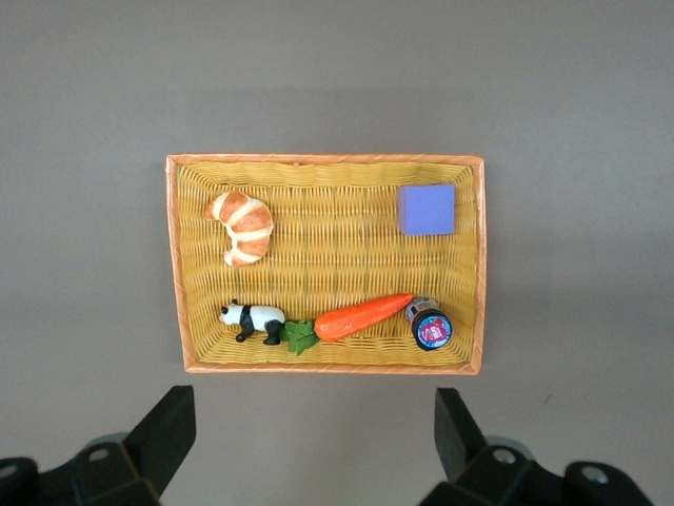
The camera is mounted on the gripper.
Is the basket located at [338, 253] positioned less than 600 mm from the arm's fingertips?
Yep.

